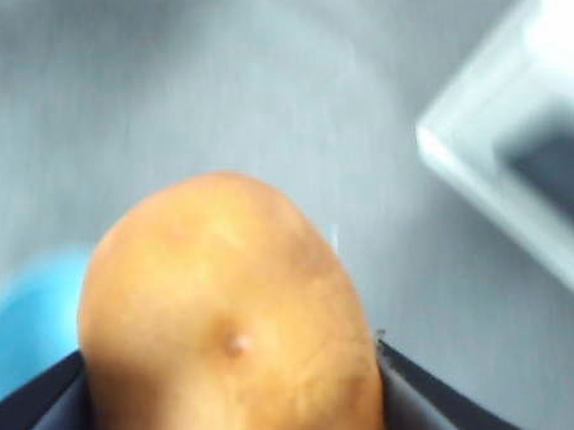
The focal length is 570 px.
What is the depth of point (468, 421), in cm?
9.3
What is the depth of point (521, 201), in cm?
34.8
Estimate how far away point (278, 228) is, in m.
0.106
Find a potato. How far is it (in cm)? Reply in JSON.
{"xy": [228, 350], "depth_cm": 9.4}
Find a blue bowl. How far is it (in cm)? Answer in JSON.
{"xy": [27, 332], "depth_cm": 35.5}
